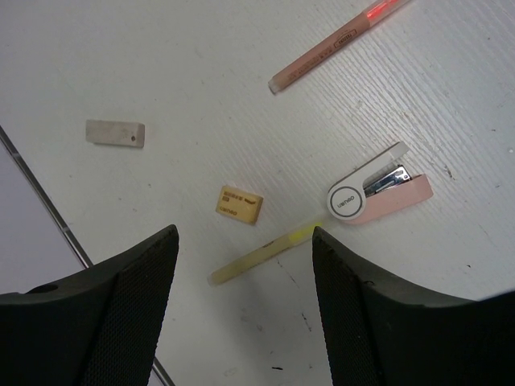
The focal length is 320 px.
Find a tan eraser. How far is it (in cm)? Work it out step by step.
Pixel: (240, 205)
Edges: (219, 198), (259, 211)
Size in pixels = sqrt((259 - 219)^2 + (211 - 198)^2) = 42 px
Physical size ≈ 3.5 cm
Depth = focal length * physical size / size in pixels = 320 * 3.5 / 42 = 26.7 cm
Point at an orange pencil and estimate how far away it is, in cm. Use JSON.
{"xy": [342, 36], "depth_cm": 22.2}
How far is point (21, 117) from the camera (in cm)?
31.8
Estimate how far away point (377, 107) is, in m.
0.227
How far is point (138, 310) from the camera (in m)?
0.100
